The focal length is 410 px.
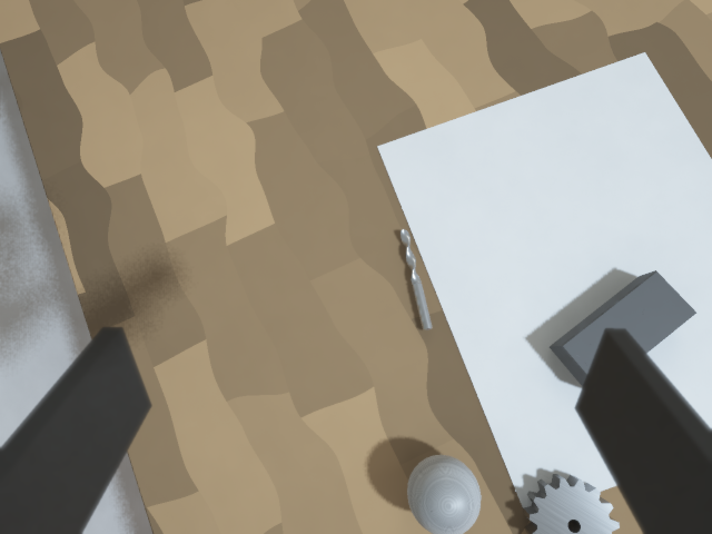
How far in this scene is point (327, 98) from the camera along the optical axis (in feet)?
1.104

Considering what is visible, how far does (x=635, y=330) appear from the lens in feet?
0.852

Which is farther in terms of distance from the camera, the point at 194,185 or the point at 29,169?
the point at 29,169

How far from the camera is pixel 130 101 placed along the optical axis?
0.348 meters

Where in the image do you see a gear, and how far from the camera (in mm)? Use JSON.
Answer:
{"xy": [566, 507], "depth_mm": 248}

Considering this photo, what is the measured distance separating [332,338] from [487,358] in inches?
4.24

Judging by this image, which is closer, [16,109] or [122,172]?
[122,172]

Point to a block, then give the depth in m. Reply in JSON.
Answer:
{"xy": [630, 310], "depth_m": 0.263}

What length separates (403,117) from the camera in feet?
1.076

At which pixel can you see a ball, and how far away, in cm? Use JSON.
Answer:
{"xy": [444, 495], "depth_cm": 22.7}

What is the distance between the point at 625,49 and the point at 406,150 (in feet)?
0.635

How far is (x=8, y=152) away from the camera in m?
0.611

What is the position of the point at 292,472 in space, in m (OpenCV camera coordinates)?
(-0.042, 0.136, 0.274)

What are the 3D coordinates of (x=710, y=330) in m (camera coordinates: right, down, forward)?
(0.236, 0.043, 0.276)

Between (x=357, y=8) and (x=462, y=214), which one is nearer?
(x=462, y=214)

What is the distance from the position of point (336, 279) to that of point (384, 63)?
18.4cm

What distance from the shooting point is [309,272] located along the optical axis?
304mm

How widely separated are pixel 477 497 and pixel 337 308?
144 mm

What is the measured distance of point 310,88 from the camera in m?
0.340

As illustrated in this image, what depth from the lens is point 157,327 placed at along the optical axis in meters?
0.303
